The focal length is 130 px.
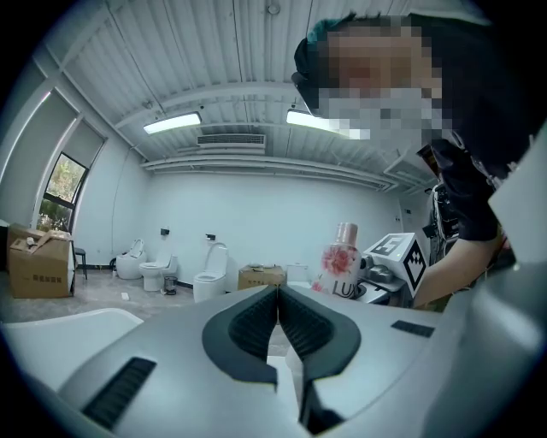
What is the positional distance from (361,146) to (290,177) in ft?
5.49

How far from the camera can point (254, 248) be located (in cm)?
254.1

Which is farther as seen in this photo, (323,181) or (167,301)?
(323,181)

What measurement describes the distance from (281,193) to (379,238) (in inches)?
105.10

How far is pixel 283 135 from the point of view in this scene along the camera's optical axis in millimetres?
2211

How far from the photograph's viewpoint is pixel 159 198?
2.68 meters

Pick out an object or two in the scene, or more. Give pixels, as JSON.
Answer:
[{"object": "bottle", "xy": [341, 261]}]

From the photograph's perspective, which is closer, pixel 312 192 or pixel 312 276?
pixel 312 276

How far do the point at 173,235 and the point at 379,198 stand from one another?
5.21m

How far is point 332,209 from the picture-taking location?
277.8 centimetres

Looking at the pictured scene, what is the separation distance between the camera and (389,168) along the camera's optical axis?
2078 millimetres

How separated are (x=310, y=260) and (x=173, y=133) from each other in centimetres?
400.2

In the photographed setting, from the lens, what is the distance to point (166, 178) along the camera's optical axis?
9.195 ft

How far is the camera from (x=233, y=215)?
2669 mm

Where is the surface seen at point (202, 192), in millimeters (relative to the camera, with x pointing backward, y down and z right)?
(-2747, -633, -1666)

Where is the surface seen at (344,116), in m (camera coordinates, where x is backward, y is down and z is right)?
(-1.580, -1.650, 1.121)

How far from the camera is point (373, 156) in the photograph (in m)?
2.27

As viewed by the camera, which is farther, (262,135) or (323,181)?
(323,181)
